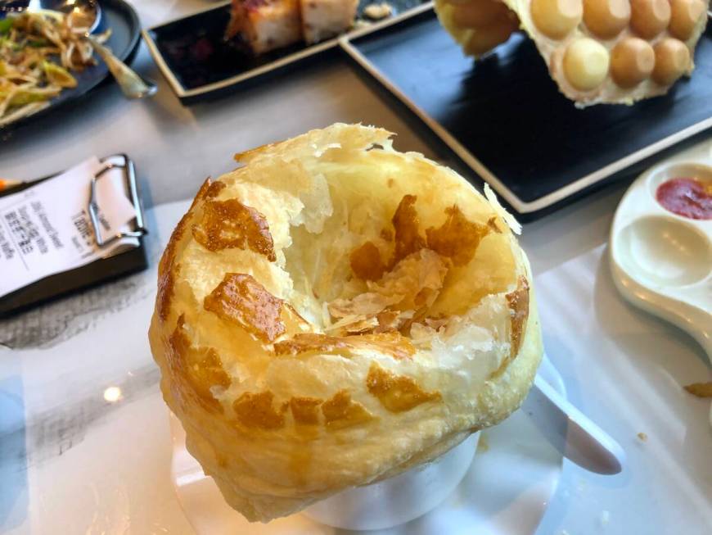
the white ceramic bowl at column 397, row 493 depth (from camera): 11.2 inches.
